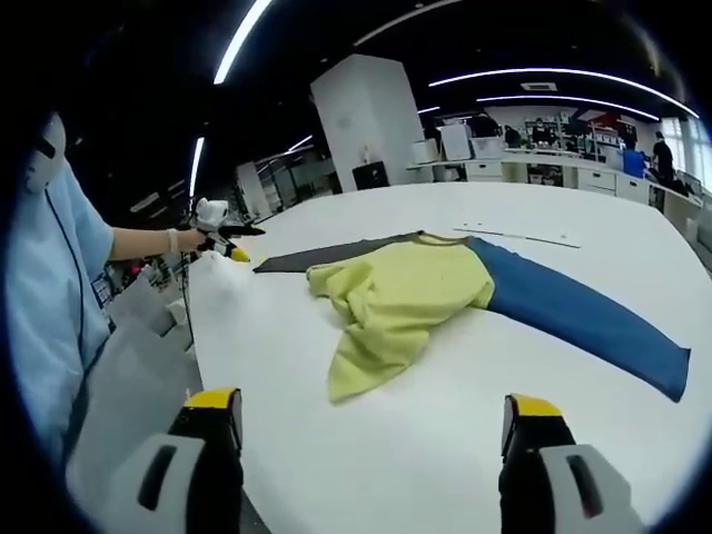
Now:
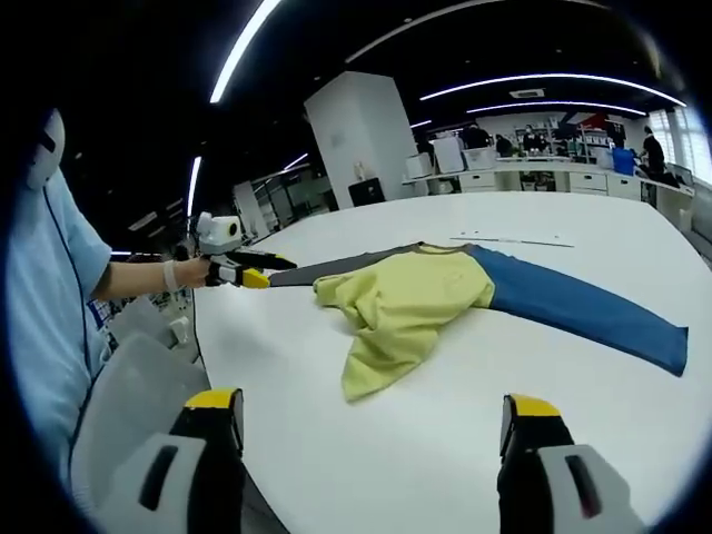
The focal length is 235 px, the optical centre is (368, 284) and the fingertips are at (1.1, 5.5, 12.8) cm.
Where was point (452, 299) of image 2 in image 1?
[448, 297]
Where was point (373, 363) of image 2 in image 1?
[360, 362]
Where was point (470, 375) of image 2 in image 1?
[461, 382]
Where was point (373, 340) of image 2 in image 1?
[361, 339]
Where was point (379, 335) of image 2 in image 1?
[368, 334]
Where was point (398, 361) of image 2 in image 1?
[386, 362]
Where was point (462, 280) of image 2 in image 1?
[460, 277]
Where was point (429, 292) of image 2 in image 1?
[425, 287]
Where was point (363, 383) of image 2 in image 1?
[348, 384]
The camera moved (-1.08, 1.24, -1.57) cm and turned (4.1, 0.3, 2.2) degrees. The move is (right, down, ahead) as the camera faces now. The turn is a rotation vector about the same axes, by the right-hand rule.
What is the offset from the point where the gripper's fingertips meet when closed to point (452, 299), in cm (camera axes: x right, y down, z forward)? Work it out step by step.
Same point in image 1: (448, 297)
Lens distortion: small
With the camera's turn undone = (448, 297) rotated by (-4.1, -0.3, -2.2) degrees = (448, 311)
Parallax in y = 311 − 299 = 12 px
Pixels from centre = 311 − 284 = 27 px
Depth = (focal length × move down − pixels from centre × move ahead) / parallax = (235 × 1.24 − 27 × (-1.57)) / 12 = (291.4 − (-42.39)) / 12 = 333.79 / 12 = 27.8 cm
Right of the camera ≈ 10.4 cm
Down from the camera ≈ 1.9 cm
Offset = (right, down, depth) − fingertips = (10.4, 1.9, 27.8) − (1.1, 5.5, 12.8) = (9.3, -3.6, 15.0) cm
Would the fingertips close on that exact spot? no
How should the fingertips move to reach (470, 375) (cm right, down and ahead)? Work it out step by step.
Same point in image 1: (461, 382)
Lens distortion: noticeable, but triangulation still works here
With the camera's turn undone = (461, 382) rotated by (-4.1, -0.3, -2.2) degrees = (467, 398)
Parallax in y = 398 − 375 = 23 px
Pixels from centre = 398 − 284 = 114 px
Depth = (focal length × move down − pixels from centre × move ahead) / parallax = (235 × 1.24 − 114 × (-1.57)) / 23 = (291.4 − (-178.98)) / 23 = 470.38 / 23 = 20.5 cm
Right of the camera ≈ 10.0 cm
Down from the camera ≈ 8.9 cm
Offset = (right, down, depth) − fingertips = (10.0, 8.9, 20.5) − (1.1, 5.5, 12.8) = (8.9, 3.4, 7.7) cm
Would the fingertips close on that exact spot? no
